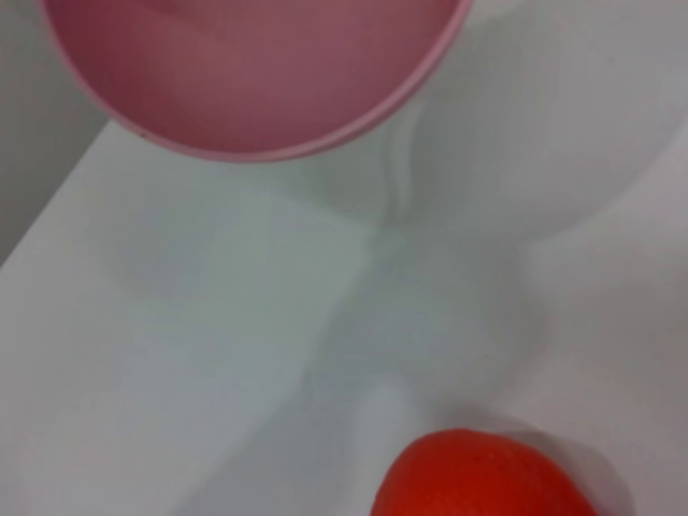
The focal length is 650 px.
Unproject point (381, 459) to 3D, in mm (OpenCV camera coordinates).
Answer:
(12, 82, 267)

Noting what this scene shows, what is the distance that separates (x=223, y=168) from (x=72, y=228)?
159mm

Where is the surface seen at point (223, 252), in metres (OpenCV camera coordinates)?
(-0.078, -0.005, 0.397)

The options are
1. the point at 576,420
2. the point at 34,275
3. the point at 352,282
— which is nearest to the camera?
the point at 576,420

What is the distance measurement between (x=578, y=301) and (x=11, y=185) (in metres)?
0.72

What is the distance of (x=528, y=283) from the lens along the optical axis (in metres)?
0.27

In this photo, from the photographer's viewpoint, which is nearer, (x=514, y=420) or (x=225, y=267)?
(x=514, y=420)

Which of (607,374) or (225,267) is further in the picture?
(225,267)

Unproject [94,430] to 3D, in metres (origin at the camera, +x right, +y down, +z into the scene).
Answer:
(-0.148, 0.099, 0.379)

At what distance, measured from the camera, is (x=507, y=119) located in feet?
1.06

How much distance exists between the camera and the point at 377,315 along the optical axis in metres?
0.30

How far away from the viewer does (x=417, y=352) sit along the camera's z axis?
0.28 metres

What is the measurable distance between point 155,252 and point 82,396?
0.333 ft

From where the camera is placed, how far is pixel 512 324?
26.5 cm

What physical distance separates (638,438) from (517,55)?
8.11 inches

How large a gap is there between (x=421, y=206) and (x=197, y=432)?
0.529 feet

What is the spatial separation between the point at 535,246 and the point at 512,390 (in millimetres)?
64

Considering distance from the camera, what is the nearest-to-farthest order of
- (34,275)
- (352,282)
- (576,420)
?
(576,420)
(352,282)
(34,275)

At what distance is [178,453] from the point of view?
331 mm

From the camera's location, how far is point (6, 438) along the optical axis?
0.42 m

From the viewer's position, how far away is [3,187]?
764mm

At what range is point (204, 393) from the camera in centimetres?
34.3

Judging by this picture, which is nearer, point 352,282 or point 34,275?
point 352,282
